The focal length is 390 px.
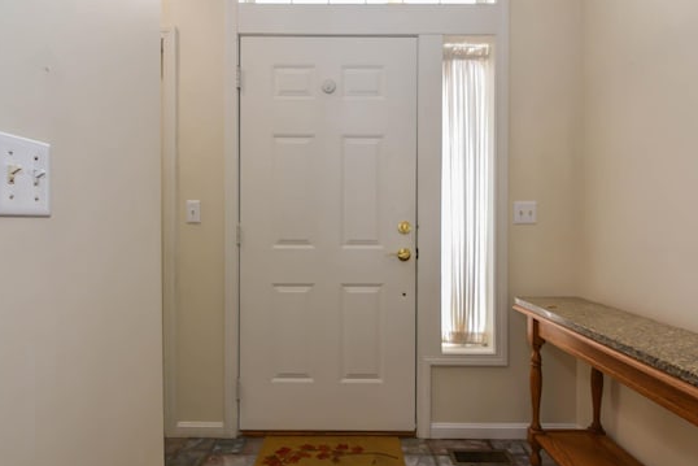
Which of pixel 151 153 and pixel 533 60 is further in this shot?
pixel 533 60

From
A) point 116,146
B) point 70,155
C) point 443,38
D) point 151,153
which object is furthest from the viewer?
point 443,38

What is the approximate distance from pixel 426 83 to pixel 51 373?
1.95m

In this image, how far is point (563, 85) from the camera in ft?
6.81

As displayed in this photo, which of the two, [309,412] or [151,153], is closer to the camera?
[151,153]

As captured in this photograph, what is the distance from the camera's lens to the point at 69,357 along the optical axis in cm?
75

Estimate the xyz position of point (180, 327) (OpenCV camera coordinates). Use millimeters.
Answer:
(-908, 511, 2111)

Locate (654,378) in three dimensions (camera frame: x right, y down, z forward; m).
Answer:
(0.86, 0.41, 1.10)

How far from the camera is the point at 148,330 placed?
1045mm

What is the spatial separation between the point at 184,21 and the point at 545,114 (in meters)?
1.99

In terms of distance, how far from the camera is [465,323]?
2152 millimetres

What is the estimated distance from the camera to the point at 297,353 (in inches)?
82.6

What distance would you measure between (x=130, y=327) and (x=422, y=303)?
147 cm

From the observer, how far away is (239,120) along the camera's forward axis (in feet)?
6.79

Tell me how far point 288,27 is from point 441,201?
1226 mm

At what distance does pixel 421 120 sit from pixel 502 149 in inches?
18.2

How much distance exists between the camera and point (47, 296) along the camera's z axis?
0.70m

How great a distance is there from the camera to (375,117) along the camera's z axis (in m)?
2.07

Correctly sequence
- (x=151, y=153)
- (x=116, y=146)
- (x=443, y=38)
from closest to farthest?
(x=116, y=146) < (x=151, y=153) < (x=443, y=38)

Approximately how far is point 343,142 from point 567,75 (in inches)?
49.1

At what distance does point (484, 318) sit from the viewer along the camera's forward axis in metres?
2.16

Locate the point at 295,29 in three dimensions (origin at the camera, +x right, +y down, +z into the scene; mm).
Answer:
(-283, -1075, 2040)
